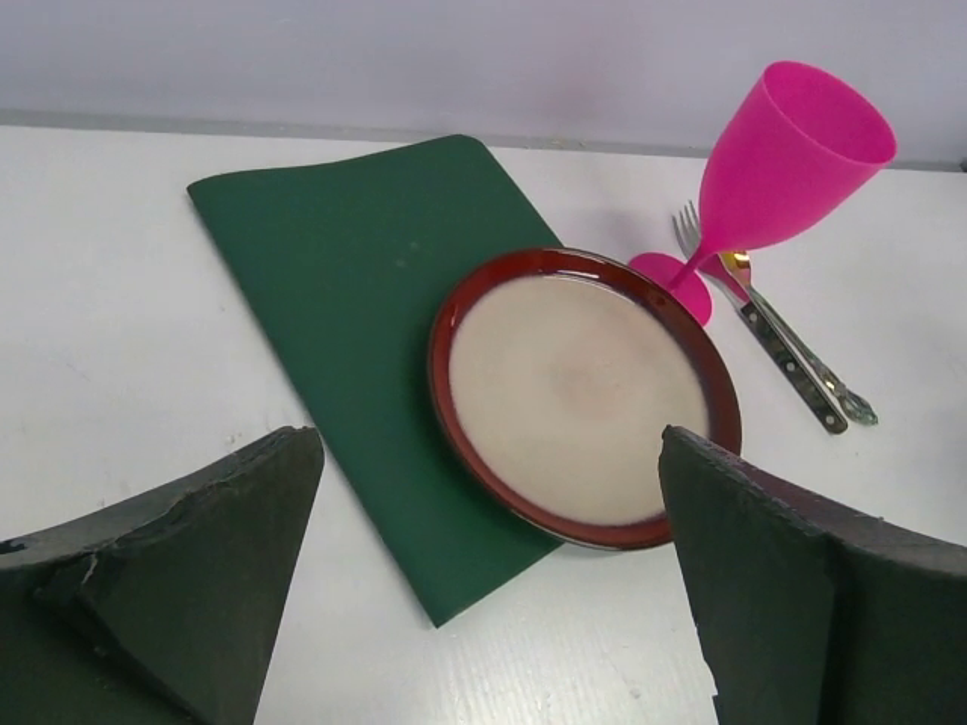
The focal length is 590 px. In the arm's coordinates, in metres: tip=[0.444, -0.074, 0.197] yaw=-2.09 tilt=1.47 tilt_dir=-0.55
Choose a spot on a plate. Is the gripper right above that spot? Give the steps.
Plate: pixel (565, 358)
Going straight down, the gripper lands at: (386, 592)
Gap right in the picture: about 0.095 m
Gap up in the picture: about 0.145 m
Picture right, in the arm's axes = (cos(yaw), sin(yaw)) = (cos(-2.09), sin(-2.09)) = (-0.496, -0.868)
Picture up, in the arm's axes = (-sin(yaw), cos(yaw)) = (0.868, -0.496)
Move = gap right * picture right + gap up * picture up = 0.095 * (-0.496, -0.868) + 0.145 * (0.868, -0.496) = (0.079, -0.154) m
New position = tip + move = (0.444, -0.074) + (0.079, -0.154) = (0.523, -0.228) m
Length of the move = sqrt(0.079^2 + (-0.154)^2) = 0.173 m
Lined up (within 0.02 m)? 0.173 >= 0.02, so no
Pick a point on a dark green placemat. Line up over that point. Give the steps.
Dark green placemat: pixel (343, 252)
Going straight down, the gripper lands at: (386, 592)
Gap right in the picture: about -0.051 m
Gap up in the picture: about 0.201 m
Picture right, in the arm's axes = (cos(yaw), sin(yaw)) = (cos(-2.09), sin(-2.09)) = (-0.496, -0.868)
Picture up, in the arm's axes = (-sin(yaw), cos(yaw)) = (0.868, -0.496)
Move = gap right * picture right + gap up * picture up = -0.051 * (-0.496, -0.868) + 0.201 * (0.868, -0.496) = (0.200, -0.055) m
New position = tip + move = (0.444, -0.074) + (0.200, -0.055) = (0.644, -0.129) m
Length of the move = sqrt(0.200^2 + (-0.055)^2) = 0.207 m
Lined up to begin with (within 0.02 m)? 0.207 >= 0.02, so no
